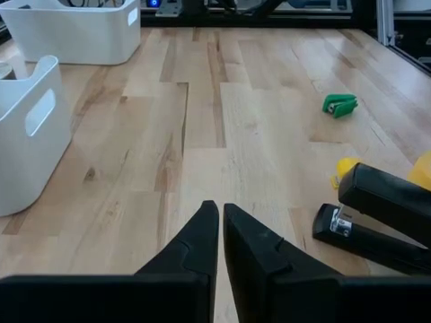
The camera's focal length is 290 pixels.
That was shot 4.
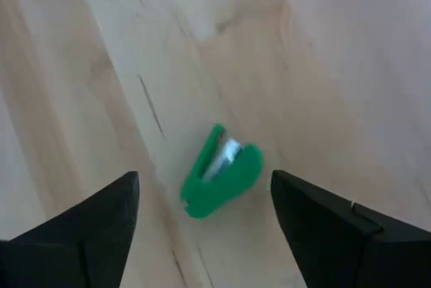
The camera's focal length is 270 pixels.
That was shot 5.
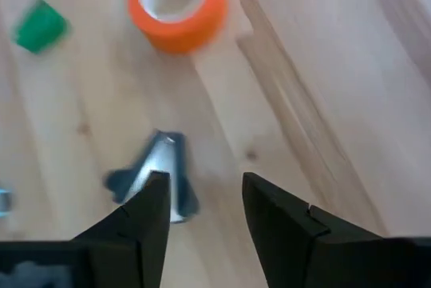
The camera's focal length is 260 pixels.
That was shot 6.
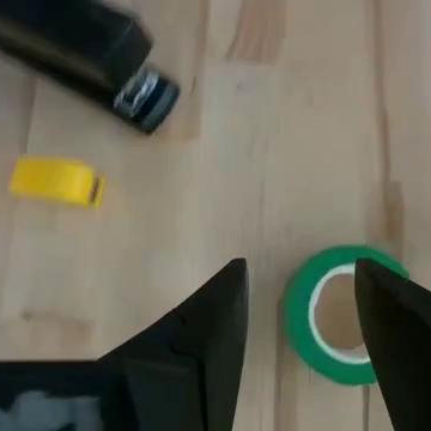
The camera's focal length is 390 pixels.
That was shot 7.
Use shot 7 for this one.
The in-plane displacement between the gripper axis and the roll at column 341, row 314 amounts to 0.022 m to the right and 0.051 m down.
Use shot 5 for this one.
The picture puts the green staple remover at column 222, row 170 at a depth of 0.112 m.
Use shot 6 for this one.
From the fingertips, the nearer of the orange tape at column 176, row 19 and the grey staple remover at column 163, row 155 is the grey staple remover.
